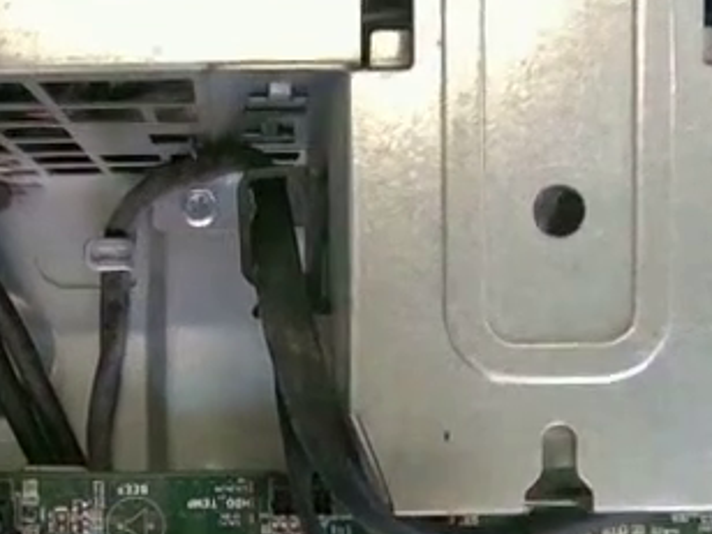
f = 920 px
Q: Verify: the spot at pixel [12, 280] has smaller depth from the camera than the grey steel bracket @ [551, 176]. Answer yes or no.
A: no
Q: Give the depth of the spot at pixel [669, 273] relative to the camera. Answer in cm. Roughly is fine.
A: 11 cm
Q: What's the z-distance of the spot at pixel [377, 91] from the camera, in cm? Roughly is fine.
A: 11 cm
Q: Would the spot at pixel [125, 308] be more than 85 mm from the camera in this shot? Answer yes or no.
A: yes
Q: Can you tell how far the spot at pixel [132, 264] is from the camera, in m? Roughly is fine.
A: 0.20 m
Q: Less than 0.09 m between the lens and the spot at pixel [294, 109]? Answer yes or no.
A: no
